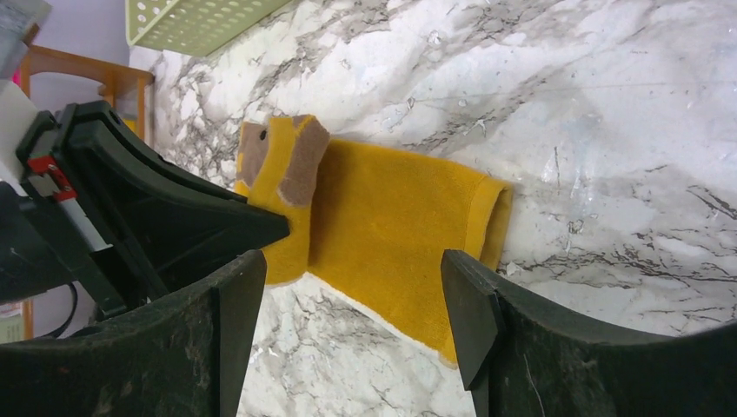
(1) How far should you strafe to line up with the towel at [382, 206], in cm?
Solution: right: 1.6 cm
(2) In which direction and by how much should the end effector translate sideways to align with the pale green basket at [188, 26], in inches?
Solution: left: 7.2 in
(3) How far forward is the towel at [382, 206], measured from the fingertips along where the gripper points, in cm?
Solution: around 10.0 cm
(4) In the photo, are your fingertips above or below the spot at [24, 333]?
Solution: above
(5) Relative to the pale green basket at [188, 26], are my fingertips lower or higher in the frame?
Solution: lower
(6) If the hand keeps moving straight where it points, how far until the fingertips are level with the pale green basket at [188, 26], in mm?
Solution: around 322 mm
